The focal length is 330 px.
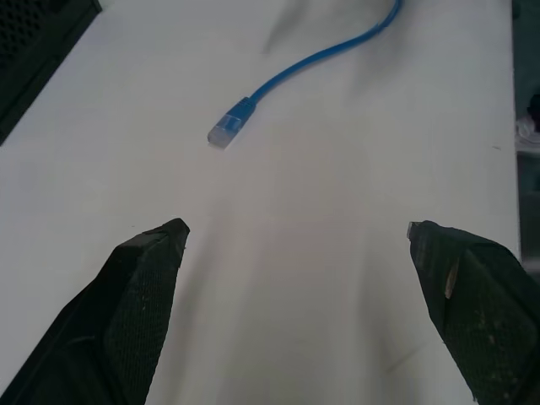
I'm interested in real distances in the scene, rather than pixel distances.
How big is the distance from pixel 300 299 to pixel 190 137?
120 mm

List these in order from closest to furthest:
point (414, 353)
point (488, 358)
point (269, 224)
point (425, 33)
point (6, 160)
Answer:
point (488, 358) → point (414, 353) → point (269, 224) → point (6, 160) → point (425, 33)

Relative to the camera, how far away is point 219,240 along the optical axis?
0.165 metres

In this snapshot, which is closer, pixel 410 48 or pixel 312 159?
pixel 312 159

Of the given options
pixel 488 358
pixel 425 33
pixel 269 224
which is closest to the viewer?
pixel 488 358

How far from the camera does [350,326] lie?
13.8cm

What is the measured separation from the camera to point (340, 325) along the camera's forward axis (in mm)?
139

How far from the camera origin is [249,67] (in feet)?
0.779

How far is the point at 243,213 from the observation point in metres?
0.172

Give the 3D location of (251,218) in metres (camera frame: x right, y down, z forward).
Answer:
(-0.009, 0.007, 0.170)

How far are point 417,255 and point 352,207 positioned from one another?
78 millimetres

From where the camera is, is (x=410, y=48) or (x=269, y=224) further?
(x=410, y=48)

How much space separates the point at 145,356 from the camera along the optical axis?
0.072 meters

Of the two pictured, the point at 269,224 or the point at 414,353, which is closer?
the point at 414,353

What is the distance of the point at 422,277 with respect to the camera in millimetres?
91

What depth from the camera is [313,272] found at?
15.3 centimetres

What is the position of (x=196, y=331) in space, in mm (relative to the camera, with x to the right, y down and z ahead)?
(-32, 54, 142)

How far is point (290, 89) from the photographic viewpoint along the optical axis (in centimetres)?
22.2

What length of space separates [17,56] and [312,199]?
22.6cm

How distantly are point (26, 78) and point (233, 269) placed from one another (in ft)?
0.696

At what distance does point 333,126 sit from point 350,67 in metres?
0.058

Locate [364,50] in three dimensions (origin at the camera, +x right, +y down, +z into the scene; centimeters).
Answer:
(6.9, -11.2, 23.9)

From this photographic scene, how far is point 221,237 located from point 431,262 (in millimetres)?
104
